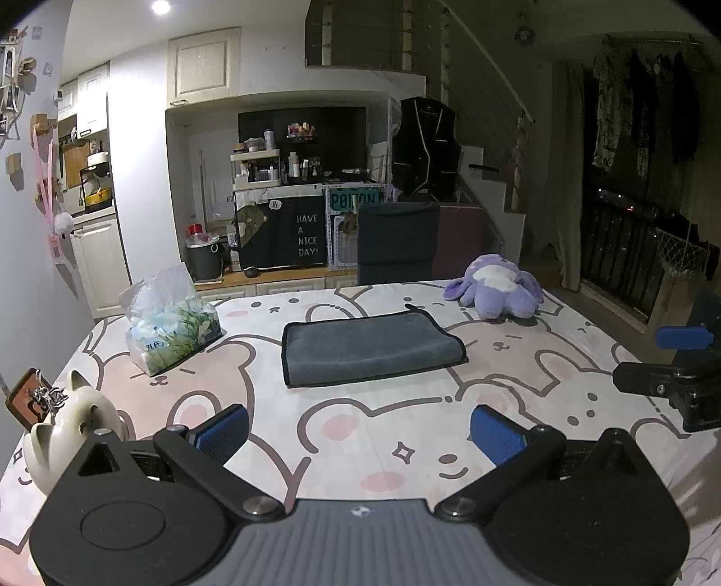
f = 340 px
If I'm looking through this camera, how far away is the bunny-print cloth located at x=387, y=450 (metres)? Leave out the unit.
Answer: 0.40
What is the depth value of the spot at pixel x=405, y=70 (metres)? Leave out the unit.
Answer: 1.71
how far past the spot at pixel x=182, y=243 is the spot at pixel x=585, y=254, depth-wise
Use metres. Leave out the unit.
Answer: 0.59
the depth at the spot at pixel x=473, y=463 (metres)? Leave out the unit.
Answer: 0.37
The spot at pixel x=271, y=118 or the spot at pixel x=152, y=372: which one is nearer the camera?
Answer: spot at pixel x=152, y=372
Is the spot at pixel x=204, y=66 more distant from the camera than 0.79 metres? True or false?
Answer: True.
